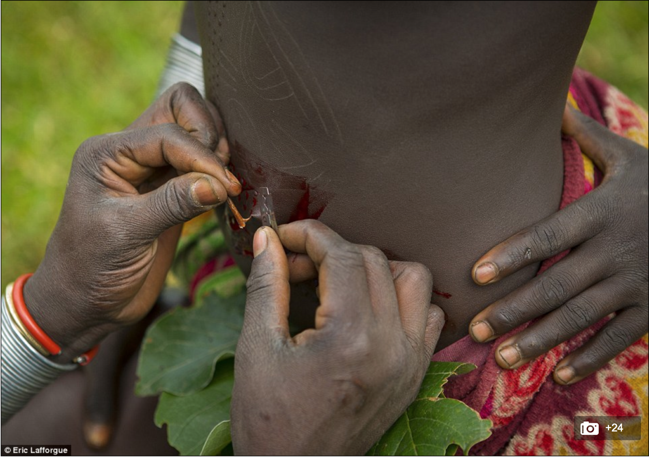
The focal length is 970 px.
Q1. Along the viewing direction, how far away is the red bracelet at (x=37, y=328)?
[1] 6.1 inches [2] 11.8 inches [3] 22.9 inches
A1. 3

